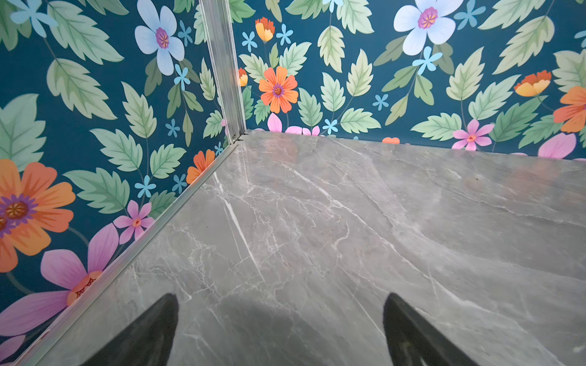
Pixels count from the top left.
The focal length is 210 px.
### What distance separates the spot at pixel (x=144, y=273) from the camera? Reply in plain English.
The spot at pixel (x=144, y=273) sits about 8.2 inches away.

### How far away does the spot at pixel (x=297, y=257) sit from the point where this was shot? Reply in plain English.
Somewhere near 8.7 inches.

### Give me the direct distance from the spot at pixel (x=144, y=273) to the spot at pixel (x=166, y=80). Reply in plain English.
About 9.9 inches, straight-line.

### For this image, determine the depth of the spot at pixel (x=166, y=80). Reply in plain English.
Estimated at 11.9 inches.

